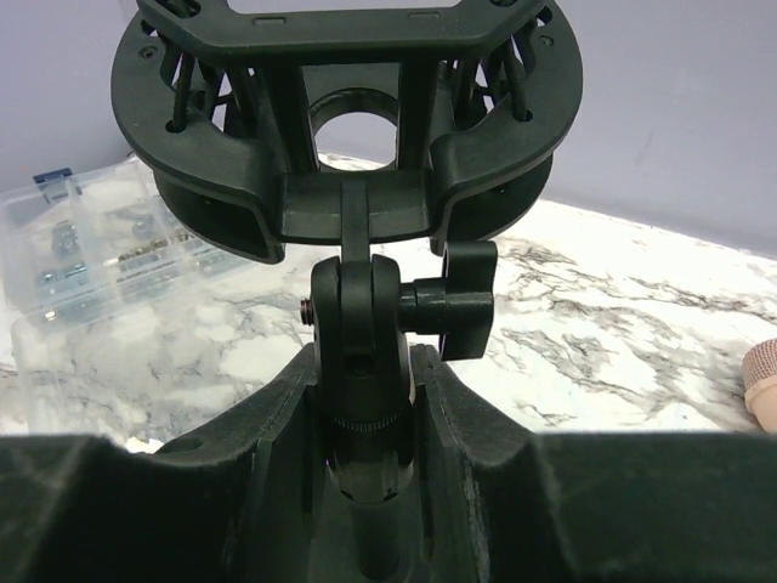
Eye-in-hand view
Prompt: Is it a move to the right to line the TCP up with the peach microphone located at column 759, row 364?
A. No
B. Yes
Response: B

Prompt: fingertips to the peach microphone located at column 759, row 364, forward component along the gripper's axis only?
A. 6.0 cm
B. 2.8 cm
Response: A

